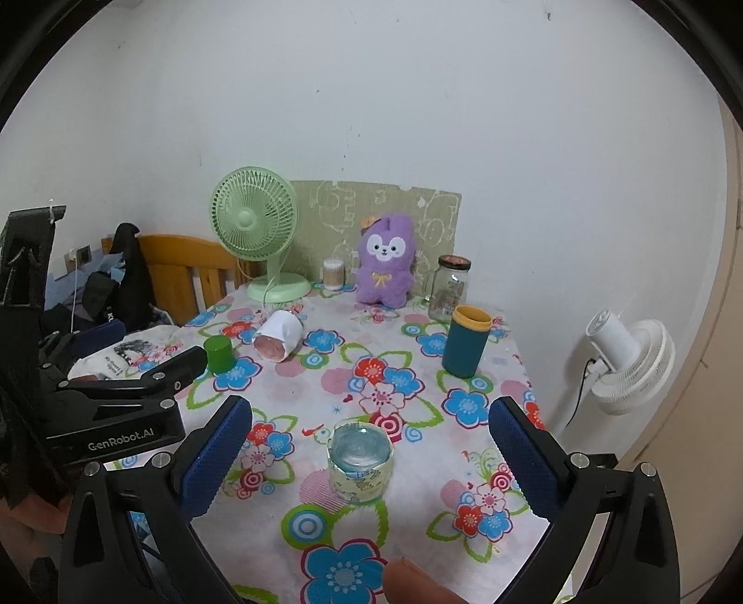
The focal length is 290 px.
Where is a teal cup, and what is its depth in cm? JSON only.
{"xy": [470, 325], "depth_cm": 41.9}
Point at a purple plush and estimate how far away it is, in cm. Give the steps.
Location: (388, 242)
Edges: (384, 304), (388, 215)
Size in the image = √((388 - 384)² + (304 - 215)²) = 89 px
Real size ≈ 22.3 cm
Depth = focal length · real size / size in the image = 290 · 22.3 / 89 = 72.7 cm
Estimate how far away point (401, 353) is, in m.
0.52
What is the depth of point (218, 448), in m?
0.08
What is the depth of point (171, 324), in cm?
94.8
